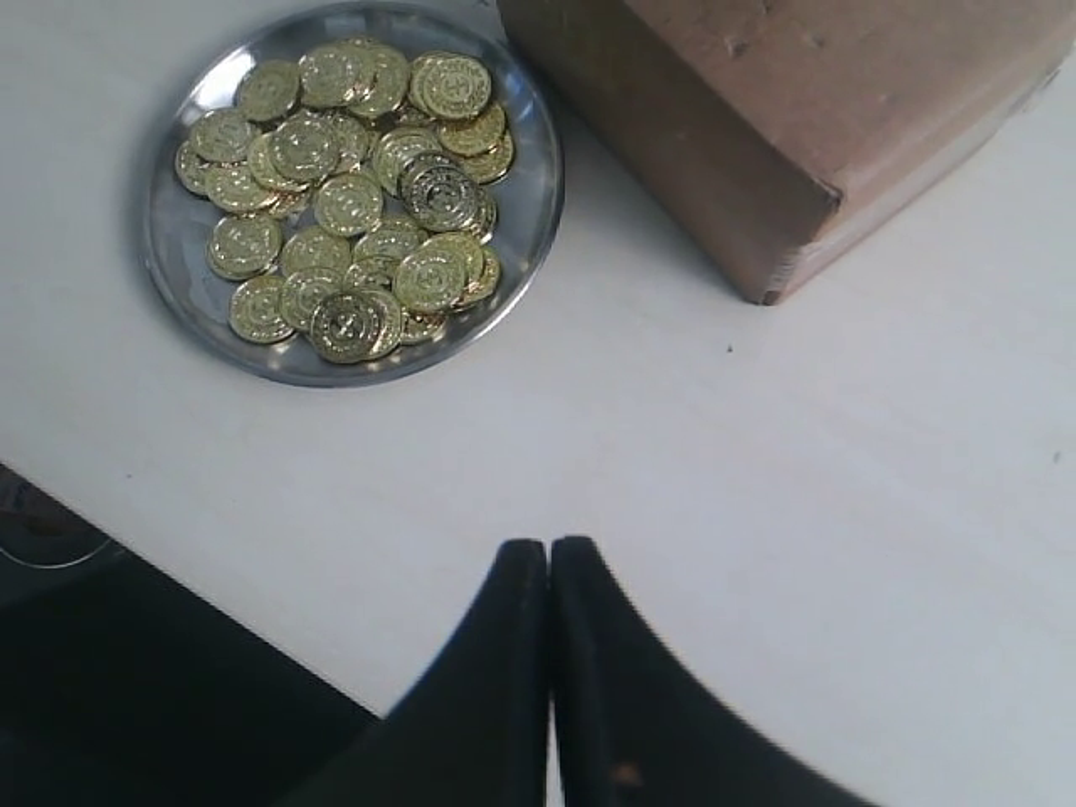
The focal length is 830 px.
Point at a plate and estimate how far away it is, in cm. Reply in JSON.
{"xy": [177, 219], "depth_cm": 39.8}
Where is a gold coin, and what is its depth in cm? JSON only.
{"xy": [244, 244], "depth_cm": 39.3}
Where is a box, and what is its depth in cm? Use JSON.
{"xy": [782, 125], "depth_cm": 27.9}
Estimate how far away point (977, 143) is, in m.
0.359
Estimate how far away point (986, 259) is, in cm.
37.0
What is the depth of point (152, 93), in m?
0.426
